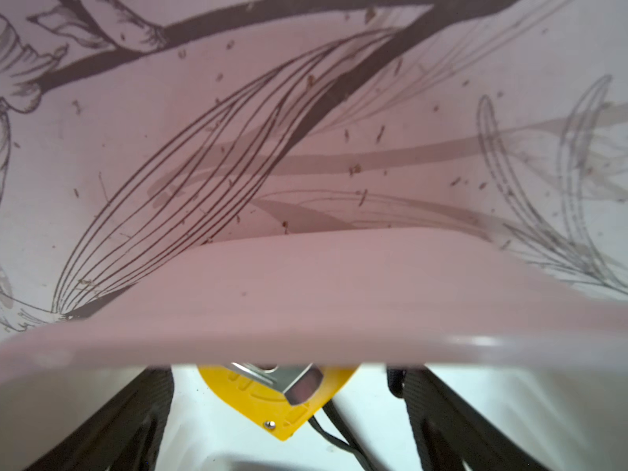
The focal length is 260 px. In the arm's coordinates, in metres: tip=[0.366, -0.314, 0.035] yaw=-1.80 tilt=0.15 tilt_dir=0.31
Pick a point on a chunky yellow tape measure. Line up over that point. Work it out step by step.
Chunky yellow tape measure: pixel (287, 416)
Where the gripper would land: (295, 339)
Error right in the picture ≈ -0.001 m
Error up in the picture ≈ -0.018 m
Picture right, in the arm's axes = (cos(yaw), sin(yaw)) = (cos(-1.80), sin(-1.80)) = (-0.227, -0.974)
Picture up, in the arm's axes = (-sin(yaw), cos(yaw)) = (0.974, -0.227)
Move = error right × picture right + error up × picture up = -0.001 × (-0.227, -0.974) + (-0.018) × (0.974, -0.227) = (-0.017, 0.005) m
Target = tip + move = (0.366, -0.314) + (-0.017, 0.005) = (0.349, -0.309) m
Length of the move = √((-0.017)² + 0.005²) = 0.018 m
Lined up already (within 0.02 m)? 0.018 < 0.02, so yes
